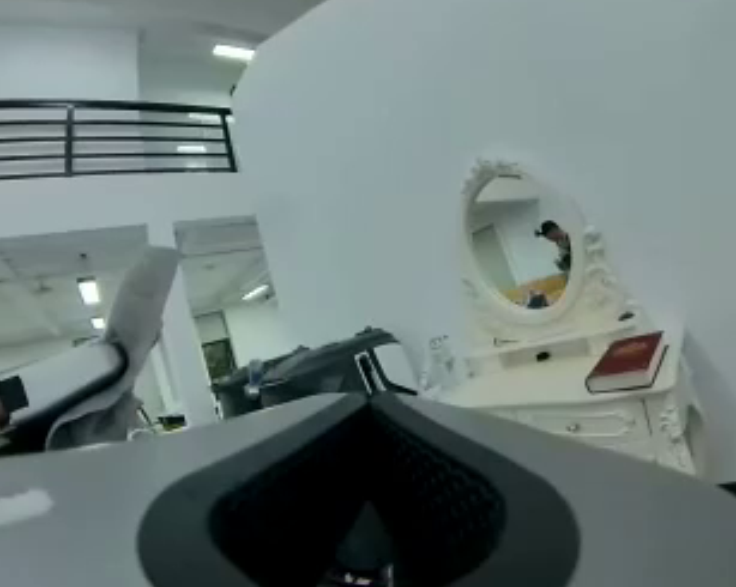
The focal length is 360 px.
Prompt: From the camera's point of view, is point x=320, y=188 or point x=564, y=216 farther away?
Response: point x=320, y=188

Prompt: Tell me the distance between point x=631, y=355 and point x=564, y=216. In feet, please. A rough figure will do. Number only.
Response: 2

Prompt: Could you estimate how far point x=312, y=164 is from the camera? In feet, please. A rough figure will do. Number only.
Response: 8

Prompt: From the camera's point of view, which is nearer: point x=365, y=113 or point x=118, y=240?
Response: point x=365, y=113

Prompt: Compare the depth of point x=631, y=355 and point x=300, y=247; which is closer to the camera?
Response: point x=631, y=355

